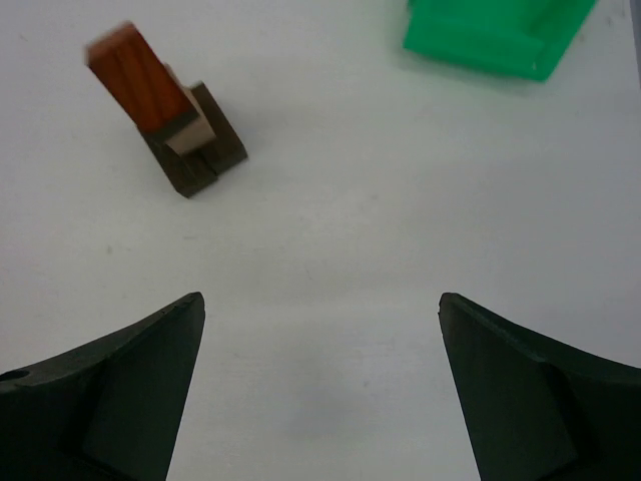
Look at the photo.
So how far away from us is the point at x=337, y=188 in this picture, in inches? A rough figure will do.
12 in.

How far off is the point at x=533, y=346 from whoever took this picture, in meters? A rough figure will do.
0.09 m.

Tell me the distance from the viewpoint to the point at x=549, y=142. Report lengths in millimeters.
326 mm.

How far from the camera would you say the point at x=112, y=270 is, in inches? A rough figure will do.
12 in.

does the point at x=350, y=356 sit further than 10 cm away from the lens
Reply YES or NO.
YES.

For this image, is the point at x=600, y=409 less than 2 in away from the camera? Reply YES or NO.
NO.

